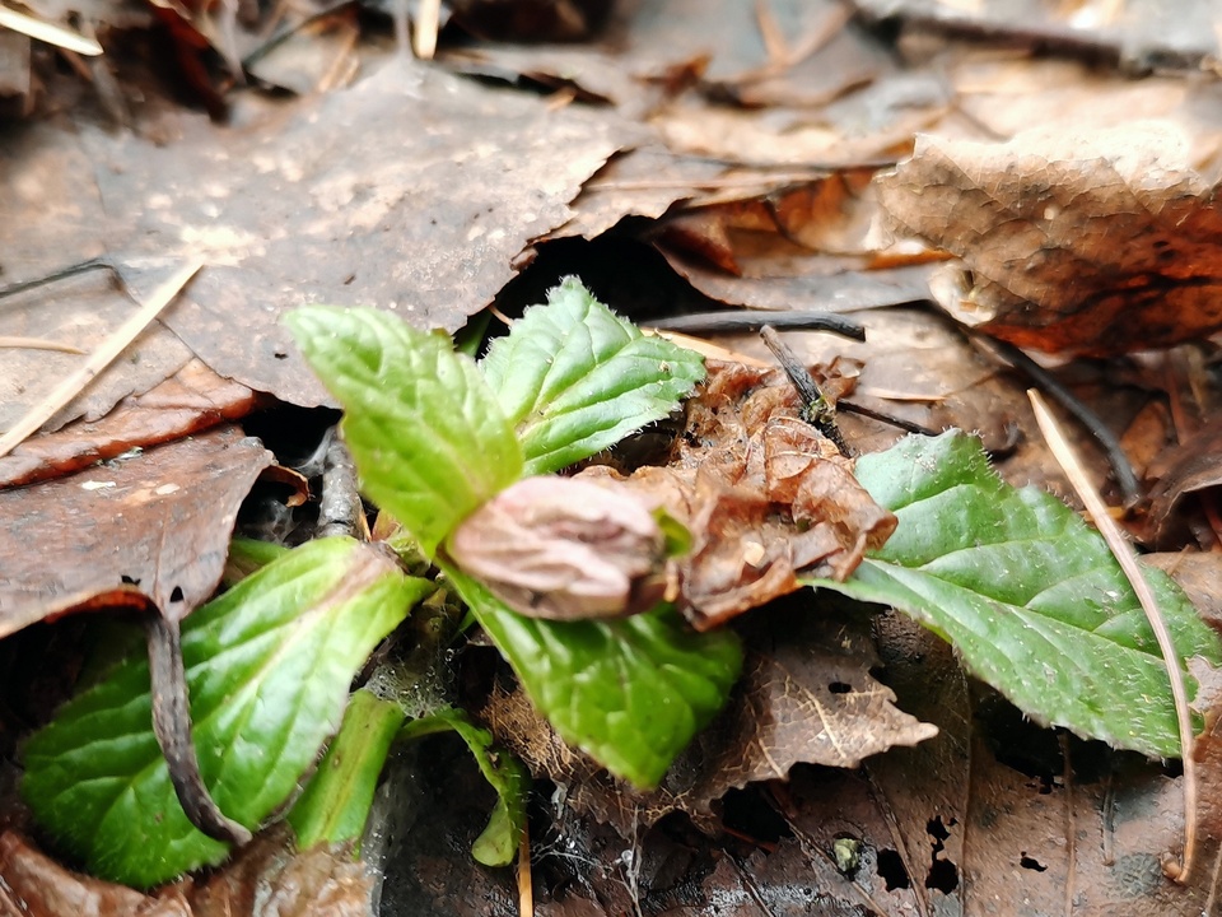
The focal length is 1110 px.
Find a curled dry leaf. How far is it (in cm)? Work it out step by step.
Position in the image: (756, 497)
Edges: (710, 364), (797, 586)
Apparent size = sqrt((797 - 710)^2 + (586 - 364)^2) = 238 px
Real size: about 1.9 cm
Depth = focal length * real size / apparent size = 1110 * 1.9 / 238 = 8.9 cm
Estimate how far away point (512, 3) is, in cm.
16.6
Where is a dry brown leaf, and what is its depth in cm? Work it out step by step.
Position in the image: (290, 219)
Edges: (5, 275), (637, 133)
Apparent size = sqrt((637 - 5)^2 + (275 - 133)^2) = 648 px
Real size: about 7.2 cm
Depth = focal length * real size / apparent size = 1110 * 7.2 / 648 = 12.3 cm
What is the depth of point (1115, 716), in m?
0.085
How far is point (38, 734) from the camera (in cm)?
8.4
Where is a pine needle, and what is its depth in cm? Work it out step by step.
Position in the image: (1153, 618)
Edges: (1031, 389), (1192, 870)
Apparent size = sqrt((1192 - 1031)^2 + (870 - 389)^2) = 507 px
Real size: about 4.5 cm
Depth = focal length * real size / apparent size = 1110 * 4.5 / 507 = 9.9 cm
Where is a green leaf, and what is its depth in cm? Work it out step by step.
Position in the image: (236, 711)
Edges: (64, 845), (392, 566)
Apparent size = sqrt((392 - 64)^2 + (845 - 566)^2) = 431 px
Real size: about 3.3 cm
Depth = focal length * real size / apparent size = 1110 * 3.3 / 431 = 8.5 cm
